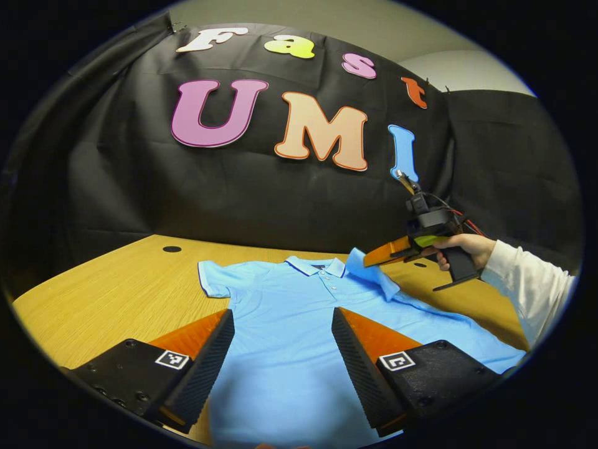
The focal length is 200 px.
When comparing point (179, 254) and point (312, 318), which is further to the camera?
point (179, 254)

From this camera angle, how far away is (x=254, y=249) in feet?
2.007

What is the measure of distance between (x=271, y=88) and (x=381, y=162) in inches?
19.51

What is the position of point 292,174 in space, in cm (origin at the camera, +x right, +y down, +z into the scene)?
(-1.9, -17.8, 61.2)

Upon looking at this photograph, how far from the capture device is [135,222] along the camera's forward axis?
51.6 centimetres

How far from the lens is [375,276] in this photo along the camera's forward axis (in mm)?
385

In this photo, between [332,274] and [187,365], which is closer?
[187,365]

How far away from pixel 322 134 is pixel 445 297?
654 mm

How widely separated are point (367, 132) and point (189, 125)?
61.7 centimetres

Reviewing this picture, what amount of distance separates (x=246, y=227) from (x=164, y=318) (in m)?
0.453

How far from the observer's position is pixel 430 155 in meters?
0.705

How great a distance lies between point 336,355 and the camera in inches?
6.79

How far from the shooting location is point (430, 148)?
0.698 m

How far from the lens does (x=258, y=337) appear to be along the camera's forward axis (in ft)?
0.651

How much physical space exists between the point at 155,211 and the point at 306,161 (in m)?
0.538

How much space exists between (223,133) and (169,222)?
1.226 feet

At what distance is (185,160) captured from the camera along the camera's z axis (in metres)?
0.521

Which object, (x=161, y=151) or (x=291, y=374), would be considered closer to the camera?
(x=291, y=374)

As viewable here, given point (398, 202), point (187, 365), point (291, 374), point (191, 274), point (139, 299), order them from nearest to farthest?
point (187, 365) < point (291, 374) < point (139, 299) < point (191, 274) < point (398, 202)

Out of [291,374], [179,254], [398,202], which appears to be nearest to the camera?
[291,374]

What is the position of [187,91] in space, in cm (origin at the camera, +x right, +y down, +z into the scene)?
(-36.7, -52.4, 45.3)

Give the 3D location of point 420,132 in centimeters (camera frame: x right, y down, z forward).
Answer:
(54.9, -46.4, 67.7)

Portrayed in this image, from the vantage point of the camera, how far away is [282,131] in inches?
22.52
